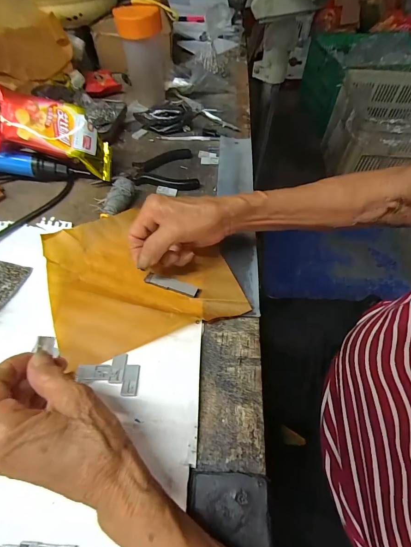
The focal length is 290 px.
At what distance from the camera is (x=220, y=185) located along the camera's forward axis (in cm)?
44.0

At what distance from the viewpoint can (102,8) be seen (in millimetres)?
619

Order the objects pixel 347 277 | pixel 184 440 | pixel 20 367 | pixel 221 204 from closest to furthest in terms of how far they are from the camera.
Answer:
1. pixel 20 367
2. pixel 184 440
3. pixel 221 204
4. pixel 347 277

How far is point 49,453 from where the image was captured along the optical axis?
15.6 cm

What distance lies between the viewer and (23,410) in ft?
0.540

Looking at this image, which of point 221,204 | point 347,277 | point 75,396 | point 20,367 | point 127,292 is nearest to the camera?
point 75,396

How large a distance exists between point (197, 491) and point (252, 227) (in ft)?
0.796

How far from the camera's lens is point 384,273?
1051 mm

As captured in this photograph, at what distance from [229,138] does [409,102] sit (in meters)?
1.633

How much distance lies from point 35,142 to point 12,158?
6.5 cm

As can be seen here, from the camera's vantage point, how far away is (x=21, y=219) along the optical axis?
1.276ft

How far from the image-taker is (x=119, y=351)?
27.9 cm

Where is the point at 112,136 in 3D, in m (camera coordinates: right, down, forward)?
(-0.164, -0.241, 0.517)

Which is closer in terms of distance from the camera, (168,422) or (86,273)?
(168,422)

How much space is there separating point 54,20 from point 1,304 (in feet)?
1.915

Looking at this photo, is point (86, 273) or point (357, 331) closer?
point (357, 331)

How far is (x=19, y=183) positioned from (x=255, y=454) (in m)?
0.474

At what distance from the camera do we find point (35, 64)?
51.2 centimetres

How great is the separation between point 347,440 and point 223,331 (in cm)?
15.2

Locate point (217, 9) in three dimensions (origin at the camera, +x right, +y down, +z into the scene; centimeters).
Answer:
(2.5, -54.2, 61.3)

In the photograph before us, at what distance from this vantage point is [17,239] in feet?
1.217

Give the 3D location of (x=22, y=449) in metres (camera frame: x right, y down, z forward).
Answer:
(-0.098, 0.095, 0.152)

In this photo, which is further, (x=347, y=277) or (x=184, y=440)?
(x=347, y=277)
